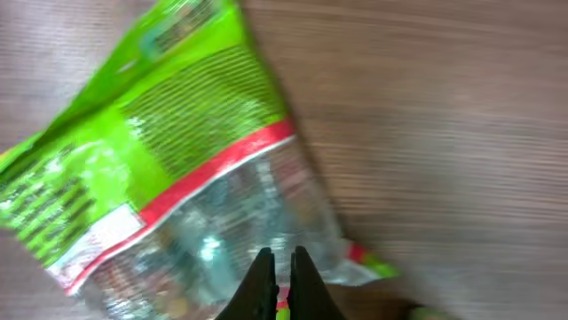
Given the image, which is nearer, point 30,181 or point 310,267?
point 310,267

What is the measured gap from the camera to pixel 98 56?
137mm

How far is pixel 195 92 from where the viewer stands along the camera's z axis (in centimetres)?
12.8

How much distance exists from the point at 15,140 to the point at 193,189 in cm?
9.2

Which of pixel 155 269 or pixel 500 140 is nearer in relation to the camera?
pixel 155 269

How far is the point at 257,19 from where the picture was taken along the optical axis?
14.4 cm

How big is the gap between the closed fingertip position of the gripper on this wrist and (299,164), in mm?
57

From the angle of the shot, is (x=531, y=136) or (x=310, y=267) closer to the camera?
(x=310, y=267)

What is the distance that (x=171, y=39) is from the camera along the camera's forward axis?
130mm

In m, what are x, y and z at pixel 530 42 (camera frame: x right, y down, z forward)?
(0.142, -0.069, 0.165)

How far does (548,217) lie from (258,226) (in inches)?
7.29

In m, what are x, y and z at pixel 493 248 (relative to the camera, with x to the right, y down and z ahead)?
(0.131, 0.055, 0.179)

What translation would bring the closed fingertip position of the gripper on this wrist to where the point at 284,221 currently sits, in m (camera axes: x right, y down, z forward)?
(0.001, -0.004, 0.045)

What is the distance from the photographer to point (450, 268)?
0.176 meters

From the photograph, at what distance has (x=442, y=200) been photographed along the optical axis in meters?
0.170

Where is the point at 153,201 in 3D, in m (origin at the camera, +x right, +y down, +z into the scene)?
(-0.058, 0.018, 0.127)

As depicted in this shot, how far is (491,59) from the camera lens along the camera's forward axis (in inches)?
6.43

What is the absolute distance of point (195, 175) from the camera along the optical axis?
0.420 feet

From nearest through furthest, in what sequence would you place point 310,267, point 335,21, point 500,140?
point 310,267, point 335,21, point 500,140

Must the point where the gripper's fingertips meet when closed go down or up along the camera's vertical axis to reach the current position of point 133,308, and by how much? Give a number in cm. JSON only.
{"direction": "down", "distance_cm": 3.9}

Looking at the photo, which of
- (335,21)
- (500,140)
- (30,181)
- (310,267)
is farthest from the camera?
(500,140)

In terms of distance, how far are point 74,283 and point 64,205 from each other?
0.036 metres

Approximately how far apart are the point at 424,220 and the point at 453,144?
4.7 centimetres

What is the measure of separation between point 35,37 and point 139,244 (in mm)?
108

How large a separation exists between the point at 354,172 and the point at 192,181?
87mm

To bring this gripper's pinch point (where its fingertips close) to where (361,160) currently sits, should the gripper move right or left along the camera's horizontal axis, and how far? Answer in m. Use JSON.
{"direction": "right", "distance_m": 0.044}

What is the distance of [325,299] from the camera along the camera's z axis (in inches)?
2.44
